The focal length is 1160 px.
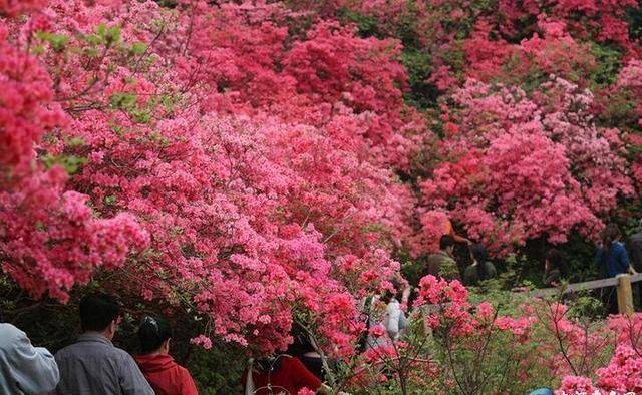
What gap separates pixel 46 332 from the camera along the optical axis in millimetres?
7164

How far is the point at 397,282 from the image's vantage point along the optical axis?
32.8ft

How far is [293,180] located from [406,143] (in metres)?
7.27

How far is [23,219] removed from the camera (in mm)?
3691

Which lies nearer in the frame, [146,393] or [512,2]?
[146,393]

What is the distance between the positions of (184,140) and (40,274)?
2528 millimetres

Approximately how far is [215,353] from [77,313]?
1.39 metres

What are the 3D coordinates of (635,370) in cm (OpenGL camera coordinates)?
(133, -73, -488)

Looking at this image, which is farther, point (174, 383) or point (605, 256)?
point (605, 256)

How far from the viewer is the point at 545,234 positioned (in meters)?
15.9

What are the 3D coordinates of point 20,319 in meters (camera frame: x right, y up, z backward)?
(-1.85, -0.75, -7.10)

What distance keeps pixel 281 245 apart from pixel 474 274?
5871 millimetres

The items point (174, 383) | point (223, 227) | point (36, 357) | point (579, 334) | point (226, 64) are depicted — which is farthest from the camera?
point (226, 64)

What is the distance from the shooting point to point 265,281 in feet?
22.6

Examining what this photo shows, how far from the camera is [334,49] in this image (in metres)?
16.4

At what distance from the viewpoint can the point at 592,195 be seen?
51.1ft

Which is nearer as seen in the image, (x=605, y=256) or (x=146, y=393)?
(x=146, y=393)

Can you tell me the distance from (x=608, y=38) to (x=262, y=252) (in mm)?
13020

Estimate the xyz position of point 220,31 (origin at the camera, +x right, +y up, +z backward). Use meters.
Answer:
(-1.40, 2.31, -16.08)

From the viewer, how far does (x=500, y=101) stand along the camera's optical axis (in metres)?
16.5

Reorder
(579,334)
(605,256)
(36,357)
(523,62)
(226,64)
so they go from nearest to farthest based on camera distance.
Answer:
1. (36,357)
2. (579,334)
3. (605,256)
4. (226,64)
5. (523,62)

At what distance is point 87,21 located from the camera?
703 cm

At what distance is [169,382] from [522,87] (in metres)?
12.7
